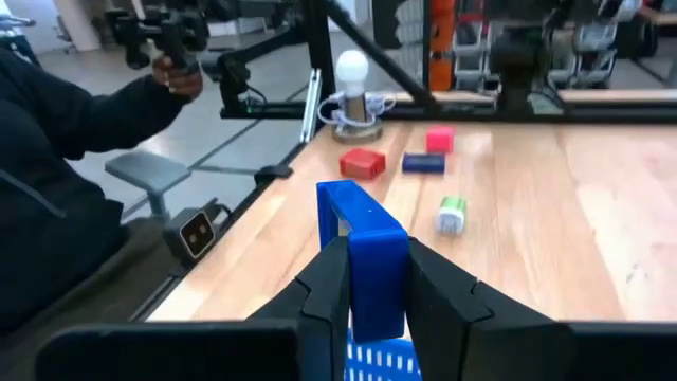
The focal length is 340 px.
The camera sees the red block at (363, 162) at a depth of 50 centimeters.
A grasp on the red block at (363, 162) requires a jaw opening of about 7 centimeters.
